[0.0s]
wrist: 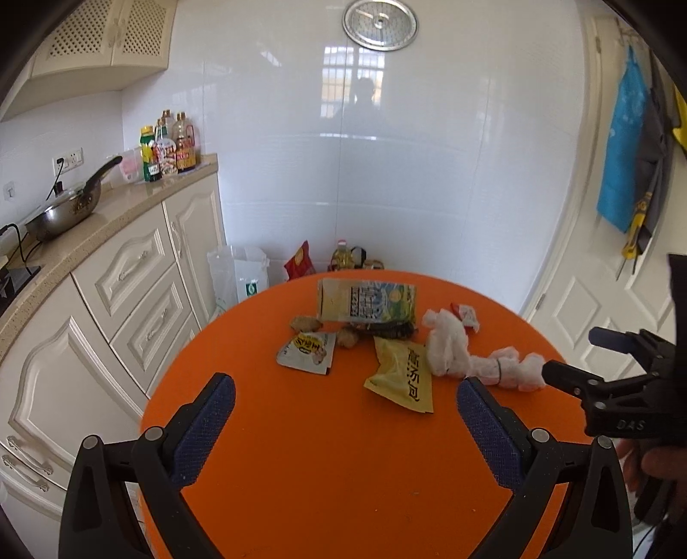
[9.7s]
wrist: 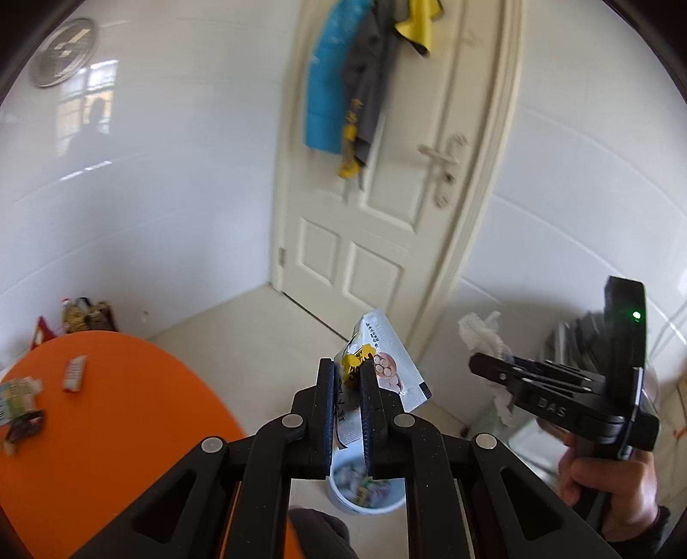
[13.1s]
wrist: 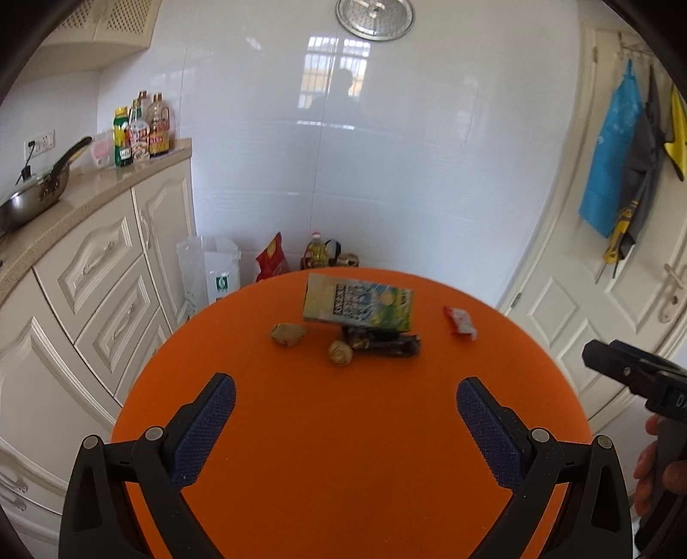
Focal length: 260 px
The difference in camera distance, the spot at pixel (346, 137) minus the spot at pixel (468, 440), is 74.0 cm.
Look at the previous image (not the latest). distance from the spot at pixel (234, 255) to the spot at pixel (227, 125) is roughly 55.9 cm
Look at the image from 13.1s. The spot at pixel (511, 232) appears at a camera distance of 120.0 cm.
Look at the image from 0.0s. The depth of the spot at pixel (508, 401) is 29.4 cm.
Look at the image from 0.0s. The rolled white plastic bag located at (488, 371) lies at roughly 31.6 cm from the camera.
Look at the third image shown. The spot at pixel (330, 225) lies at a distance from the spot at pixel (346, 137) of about 43.0 cm.
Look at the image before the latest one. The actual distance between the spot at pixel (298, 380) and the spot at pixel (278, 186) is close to 80.7 cm.
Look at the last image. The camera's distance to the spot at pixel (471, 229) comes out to 121.4 cm.
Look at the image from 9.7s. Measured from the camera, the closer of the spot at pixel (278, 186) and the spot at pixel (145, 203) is the spot at pixel (145, 203).
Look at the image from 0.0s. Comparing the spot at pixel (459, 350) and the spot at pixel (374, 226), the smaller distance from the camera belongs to the spot at pixel (459, 350).
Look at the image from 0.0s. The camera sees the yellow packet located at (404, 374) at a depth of 33.9 cm.
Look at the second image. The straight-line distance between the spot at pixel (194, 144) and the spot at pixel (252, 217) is 42.4 cm.
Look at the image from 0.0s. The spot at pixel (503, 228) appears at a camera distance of 111.3 cm.
